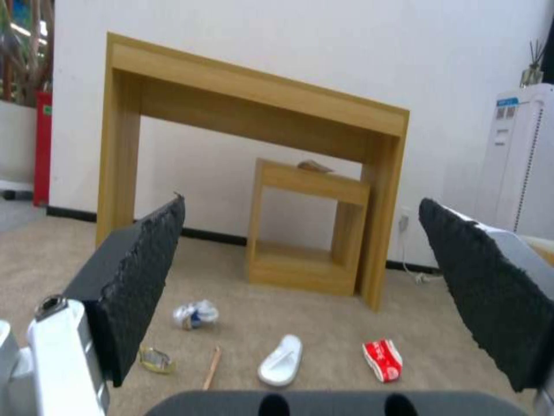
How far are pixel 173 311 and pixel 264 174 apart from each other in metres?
0.642

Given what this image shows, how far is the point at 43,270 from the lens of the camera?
1.167 meters

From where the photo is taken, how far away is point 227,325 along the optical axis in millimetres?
1077

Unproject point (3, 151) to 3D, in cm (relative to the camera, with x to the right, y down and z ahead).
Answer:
(-180.4, -27.9, 181.5)

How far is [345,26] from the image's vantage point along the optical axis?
6.122 ft

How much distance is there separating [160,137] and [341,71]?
1.265 metres

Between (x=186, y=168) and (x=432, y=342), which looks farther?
(x=186, y=168)

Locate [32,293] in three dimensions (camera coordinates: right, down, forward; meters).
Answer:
(-0.908, 0.239, 1.019)

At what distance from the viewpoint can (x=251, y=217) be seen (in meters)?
1.613

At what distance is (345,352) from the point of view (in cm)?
106.7

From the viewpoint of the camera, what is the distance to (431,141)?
2.057 metres

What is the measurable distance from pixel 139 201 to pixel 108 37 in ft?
2.935

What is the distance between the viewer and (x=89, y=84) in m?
1.712

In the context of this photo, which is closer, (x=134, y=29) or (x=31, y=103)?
(x=134, y=29)

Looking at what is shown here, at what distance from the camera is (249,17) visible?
5.858 feet

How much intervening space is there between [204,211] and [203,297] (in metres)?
0.747

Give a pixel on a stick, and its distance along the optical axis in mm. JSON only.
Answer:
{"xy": [212, 366], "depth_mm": 848}

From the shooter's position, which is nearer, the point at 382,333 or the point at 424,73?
the point at 382,333
